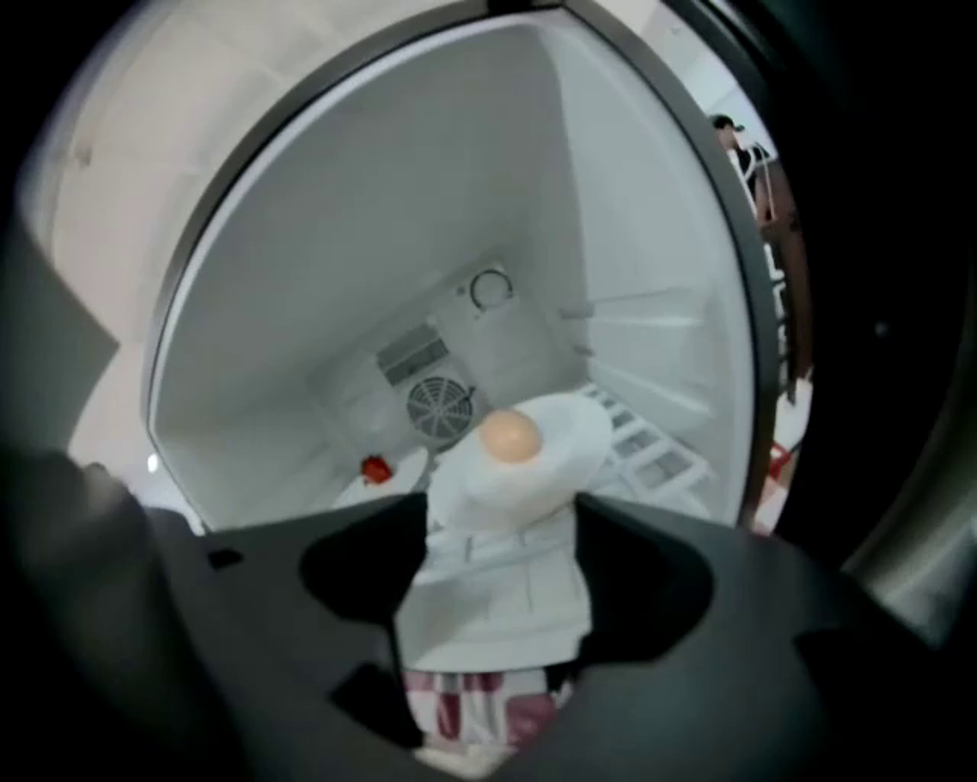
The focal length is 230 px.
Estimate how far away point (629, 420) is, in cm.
15.7
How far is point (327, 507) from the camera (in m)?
0.231
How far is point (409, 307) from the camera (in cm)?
24.8
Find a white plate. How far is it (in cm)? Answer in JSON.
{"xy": [539, 457], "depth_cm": 17.1}
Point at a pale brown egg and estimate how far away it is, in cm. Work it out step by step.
Pixel: (510, 436)
Opposite edges: (481, 436), (539, 436)
Size in the image = 539 − 481 = 58 px
Real size ≈ 4.2 cm
Distance = focal length × real size / size in the image = 230 × 4.2 / 58 = 16.7 cm
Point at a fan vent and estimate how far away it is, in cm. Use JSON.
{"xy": [438, 410], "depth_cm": 27.8}
